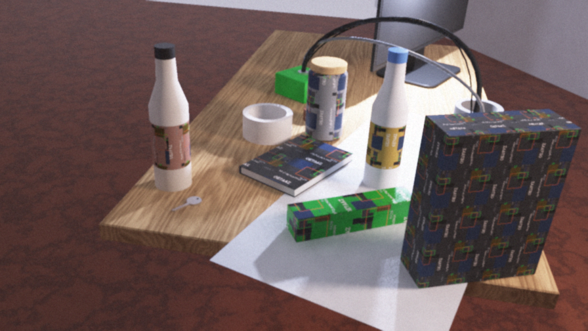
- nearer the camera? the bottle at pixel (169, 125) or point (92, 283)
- the bottle at pixel (169, 125)
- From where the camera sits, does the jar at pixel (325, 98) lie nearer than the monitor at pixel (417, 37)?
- yep
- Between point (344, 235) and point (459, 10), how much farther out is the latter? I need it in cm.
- roughly 79 centimetres
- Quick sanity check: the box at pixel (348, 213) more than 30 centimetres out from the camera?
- yep
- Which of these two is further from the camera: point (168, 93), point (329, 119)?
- point (329, 119)
